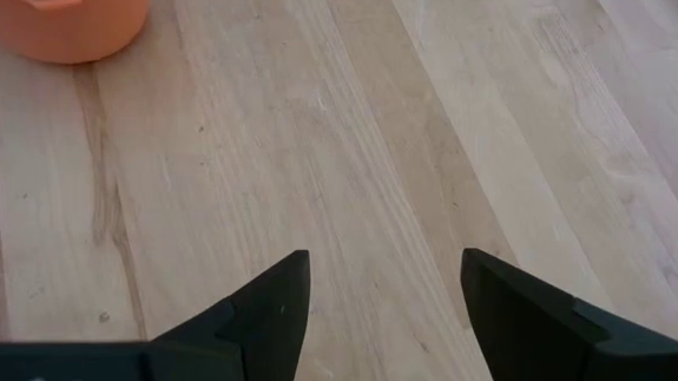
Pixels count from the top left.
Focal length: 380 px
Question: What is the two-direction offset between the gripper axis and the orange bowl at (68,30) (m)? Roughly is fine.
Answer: The alignment correction needed for the orange bowl at (68,30) in the gripper's frame is 0.13 m left and 0.07 m up.

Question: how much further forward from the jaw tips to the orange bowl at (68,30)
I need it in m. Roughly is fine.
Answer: 0.08 m ahead.

